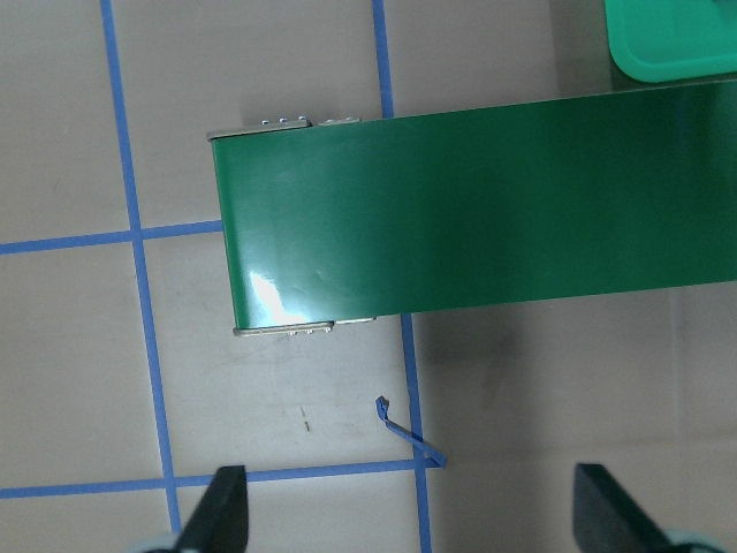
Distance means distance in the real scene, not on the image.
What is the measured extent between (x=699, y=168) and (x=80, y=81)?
0.53 m

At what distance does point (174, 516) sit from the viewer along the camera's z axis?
1.690 ft

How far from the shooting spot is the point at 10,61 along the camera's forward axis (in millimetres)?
482

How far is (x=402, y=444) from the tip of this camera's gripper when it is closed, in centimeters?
35.3

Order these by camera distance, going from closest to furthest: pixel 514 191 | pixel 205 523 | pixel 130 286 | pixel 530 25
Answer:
1. pixel 205 523
2. pixel 514 191
3. pixel 530 25
4. pixel 130 286

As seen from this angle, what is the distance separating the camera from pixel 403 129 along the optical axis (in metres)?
0.40

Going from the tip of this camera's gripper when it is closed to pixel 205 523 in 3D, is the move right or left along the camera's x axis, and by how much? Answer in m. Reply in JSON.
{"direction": "left", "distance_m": 0.048}

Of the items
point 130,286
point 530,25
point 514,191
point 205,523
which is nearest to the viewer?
point 205,523

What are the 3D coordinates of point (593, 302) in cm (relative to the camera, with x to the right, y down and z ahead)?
(19.8, 2.4, 48.0)

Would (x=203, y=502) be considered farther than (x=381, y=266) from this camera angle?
No

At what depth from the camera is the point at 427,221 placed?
0.41m

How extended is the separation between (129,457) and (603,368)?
1.491 ft

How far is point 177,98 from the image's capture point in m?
0.48

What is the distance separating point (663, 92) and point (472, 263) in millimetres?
188

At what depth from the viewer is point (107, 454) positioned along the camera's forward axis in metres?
0.51

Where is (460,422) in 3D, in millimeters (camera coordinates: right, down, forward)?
(80, 136, 495)

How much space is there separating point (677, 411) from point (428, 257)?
11.19 inches

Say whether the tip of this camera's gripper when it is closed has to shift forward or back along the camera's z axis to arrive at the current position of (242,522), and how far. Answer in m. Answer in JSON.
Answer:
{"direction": "back", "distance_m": 0.022}

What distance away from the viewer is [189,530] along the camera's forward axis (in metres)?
0.11

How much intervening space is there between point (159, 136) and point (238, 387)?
0.24 m

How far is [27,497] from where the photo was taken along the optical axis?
20.44 inches

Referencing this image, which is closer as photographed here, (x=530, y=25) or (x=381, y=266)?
(x=381, y=266)

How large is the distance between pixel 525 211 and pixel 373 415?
0.764 ft

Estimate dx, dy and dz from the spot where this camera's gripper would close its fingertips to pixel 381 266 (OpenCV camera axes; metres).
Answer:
(-0.005, -0.066, 0.251)

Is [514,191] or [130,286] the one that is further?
[130,286]

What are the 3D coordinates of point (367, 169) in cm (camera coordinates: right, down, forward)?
(-0.4, -8.1, 40.6)

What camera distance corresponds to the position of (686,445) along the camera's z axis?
489 millimetres
